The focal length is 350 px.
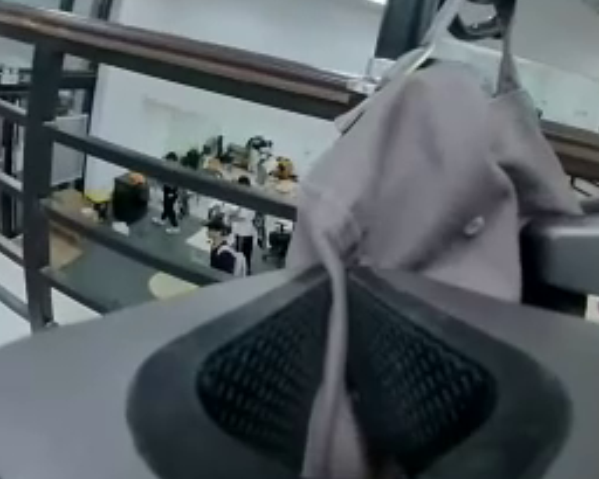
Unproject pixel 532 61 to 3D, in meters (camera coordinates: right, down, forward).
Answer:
(3.739, -2.557, 4.398)

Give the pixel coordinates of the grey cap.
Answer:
(436, 169)

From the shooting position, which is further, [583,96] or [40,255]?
[583,96]

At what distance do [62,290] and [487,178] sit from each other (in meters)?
0.92

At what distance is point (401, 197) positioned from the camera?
128mm

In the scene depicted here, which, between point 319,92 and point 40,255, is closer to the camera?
point 319,92

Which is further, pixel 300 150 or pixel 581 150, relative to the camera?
pixel 300 150

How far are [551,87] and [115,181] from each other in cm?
748.6

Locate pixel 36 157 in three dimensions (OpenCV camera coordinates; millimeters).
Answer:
(-570, -132, 676)

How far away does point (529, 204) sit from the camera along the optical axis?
0.14m

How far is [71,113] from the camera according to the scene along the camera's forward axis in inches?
202.05

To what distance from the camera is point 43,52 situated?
1.874ft

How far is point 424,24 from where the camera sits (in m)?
0.16

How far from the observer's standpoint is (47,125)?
0.64 meters

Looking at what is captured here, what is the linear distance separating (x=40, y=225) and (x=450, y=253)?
886 millimetres

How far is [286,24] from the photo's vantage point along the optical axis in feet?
15.72

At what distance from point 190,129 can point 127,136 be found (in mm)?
1157

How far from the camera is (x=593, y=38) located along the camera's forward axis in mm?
3917
